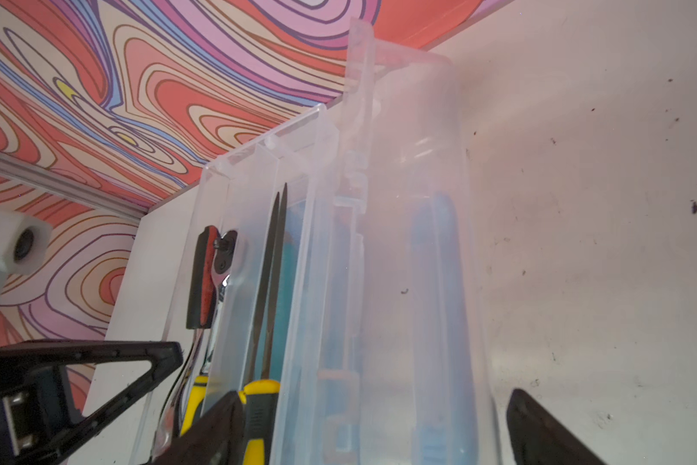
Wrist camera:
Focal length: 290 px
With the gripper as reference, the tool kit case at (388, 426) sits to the right.
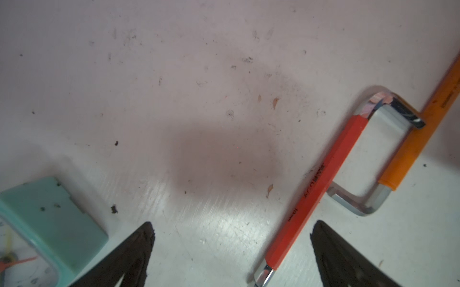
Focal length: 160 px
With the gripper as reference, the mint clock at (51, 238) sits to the left.
